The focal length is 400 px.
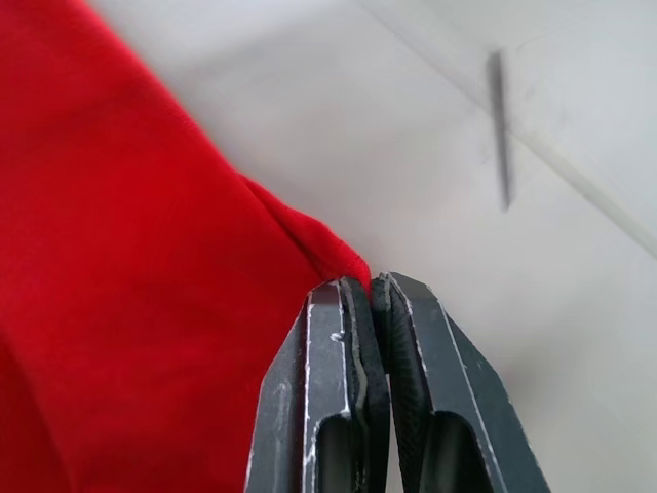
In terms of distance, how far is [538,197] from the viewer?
0.464 feet

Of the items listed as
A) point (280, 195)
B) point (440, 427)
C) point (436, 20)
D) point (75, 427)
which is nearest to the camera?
point (440, 427)

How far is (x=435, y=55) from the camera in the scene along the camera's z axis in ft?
0.516

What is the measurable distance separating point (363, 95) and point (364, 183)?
37 mm

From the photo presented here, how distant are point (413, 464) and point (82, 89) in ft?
0.461

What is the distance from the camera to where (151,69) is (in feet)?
0.439

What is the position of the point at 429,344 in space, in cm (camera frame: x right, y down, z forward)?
(1.7, 1.7, 6.7)

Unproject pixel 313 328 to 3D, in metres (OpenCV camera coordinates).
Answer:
(-0.003, 0.015, 0.071)

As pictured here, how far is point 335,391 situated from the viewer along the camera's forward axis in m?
0.059

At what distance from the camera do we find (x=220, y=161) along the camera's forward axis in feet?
0.394

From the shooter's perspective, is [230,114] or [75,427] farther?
[230,114]

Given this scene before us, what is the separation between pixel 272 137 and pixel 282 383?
0.088 m

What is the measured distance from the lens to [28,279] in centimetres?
10.6

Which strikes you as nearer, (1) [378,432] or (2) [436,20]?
(1) [378,432]

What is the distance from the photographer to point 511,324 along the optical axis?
0.119 metres

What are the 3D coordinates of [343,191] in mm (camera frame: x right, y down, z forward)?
(5, -17, 127)

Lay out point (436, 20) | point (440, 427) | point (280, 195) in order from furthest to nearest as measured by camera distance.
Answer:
point (436, 20)
point (280, 195)
point (440, 427)

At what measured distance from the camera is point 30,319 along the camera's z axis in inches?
4.03

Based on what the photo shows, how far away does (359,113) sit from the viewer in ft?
0.462

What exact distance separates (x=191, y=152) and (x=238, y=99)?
0.086 feet

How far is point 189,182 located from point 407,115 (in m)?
0.079

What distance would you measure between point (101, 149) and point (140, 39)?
0.144 ft

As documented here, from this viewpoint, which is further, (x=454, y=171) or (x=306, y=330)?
(x=454, y=171)
